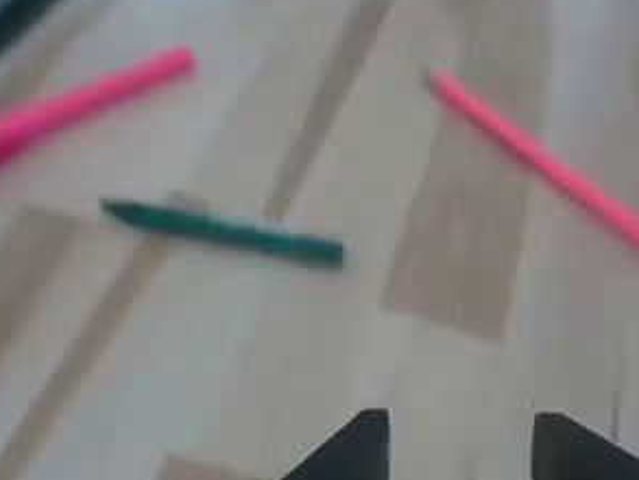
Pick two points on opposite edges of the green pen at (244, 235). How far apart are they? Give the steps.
True span ≈ 9.0 cm
Edge pixels: (100, 206), (343, 256)
Apparent span = √((343 - 100)² + (256 - 206)²) = 248 px
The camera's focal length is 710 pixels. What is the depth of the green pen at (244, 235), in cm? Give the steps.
Distance = focal length × true span / apparent span = 710 × 9.0 / 248 = 25.8 cm
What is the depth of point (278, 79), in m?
0.323
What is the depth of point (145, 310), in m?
0.234
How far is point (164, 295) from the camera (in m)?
0.239
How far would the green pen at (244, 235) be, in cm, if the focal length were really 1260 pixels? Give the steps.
Distance = focal length × true span / apparent span = 1260 × 9.0 / 248 = 45.7 cm
